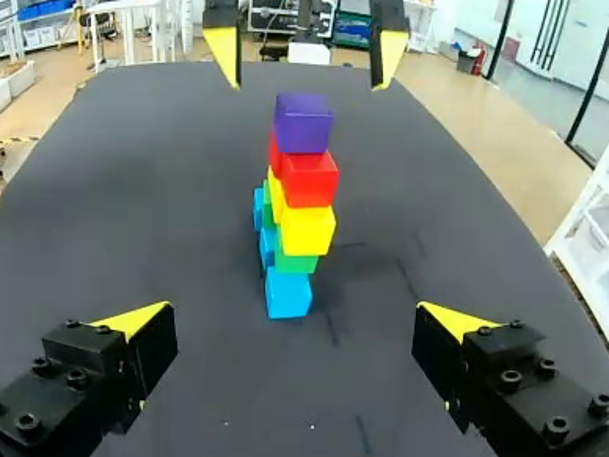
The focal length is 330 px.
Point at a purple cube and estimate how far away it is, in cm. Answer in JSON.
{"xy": [305, 116], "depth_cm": 19.4}
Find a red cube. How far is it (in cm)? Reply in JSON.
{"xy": [308, 178], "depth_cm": 20.1}
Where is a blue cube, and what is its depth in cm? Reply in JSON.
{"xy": [288, 289], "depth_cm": 23.6}
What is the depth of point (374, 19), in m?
0.19
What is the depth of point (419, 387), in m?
0.21
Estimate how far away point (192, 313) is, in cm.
23.8
